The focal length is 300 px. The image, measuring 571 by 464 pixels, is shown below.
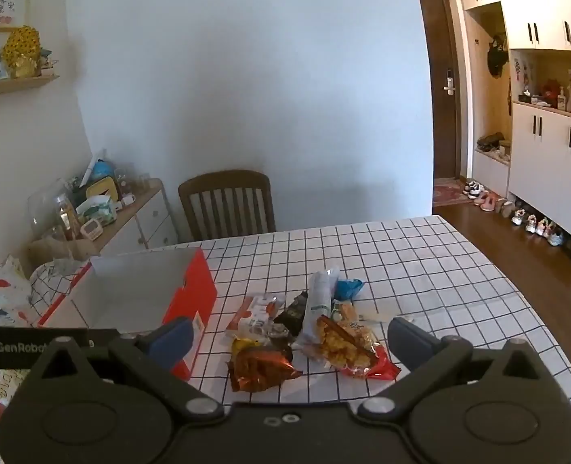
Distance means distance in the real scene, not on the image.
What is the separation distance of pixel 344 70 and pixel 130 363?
1.278m

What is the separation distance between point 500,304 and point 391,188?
3.297 ft

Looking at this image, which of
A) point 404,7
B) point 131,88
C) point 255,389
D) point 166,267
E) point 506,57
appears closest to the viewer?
point 255,389

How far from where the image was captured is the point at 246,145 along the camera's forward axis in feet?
4.104

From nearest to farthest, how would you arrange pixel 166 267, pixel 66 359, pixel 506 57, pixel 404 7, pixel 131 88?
pixel 66 359, pixel 166 267, pixel 404 7, pixel 131 88, pixel 506 57

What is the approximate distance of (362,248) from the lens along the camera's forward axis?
2.032 feet

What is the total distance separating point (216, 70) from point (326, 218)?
0.835 meters

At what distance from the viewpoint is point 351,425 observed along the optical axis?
0.161 feet

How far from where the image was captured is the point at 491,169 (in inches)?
90.16

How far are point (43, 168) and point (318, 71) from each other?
1.184 m

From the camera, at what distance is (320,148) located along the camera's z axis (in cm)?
125.5

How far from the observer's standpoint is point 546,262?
146.2 centimetres

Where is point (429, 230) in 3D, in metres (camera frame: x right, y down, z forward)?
(0.332, -0.006, 0.638)

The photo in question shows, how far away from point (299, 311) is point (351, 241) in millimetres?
262

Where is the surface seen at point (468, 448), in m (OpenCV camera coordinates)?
(0.033, 0.038, 0.036)

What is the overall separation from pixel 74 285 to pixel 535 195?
269.0 centimetres

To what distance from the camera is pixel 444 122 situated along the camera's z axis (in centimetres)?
258.7

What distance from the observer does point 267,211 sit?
1231 mm

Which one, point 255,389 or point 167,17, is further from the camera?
point 167,17

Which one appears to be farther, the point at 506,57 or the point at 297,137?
the point at 506,57

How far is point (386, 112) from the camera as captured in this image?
3.855 feet

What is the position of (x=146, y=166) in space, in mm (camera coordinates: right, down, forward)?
(-648, -312, 1282)

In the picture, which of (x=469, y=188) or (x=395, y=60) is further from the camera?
(x=469, y=188)
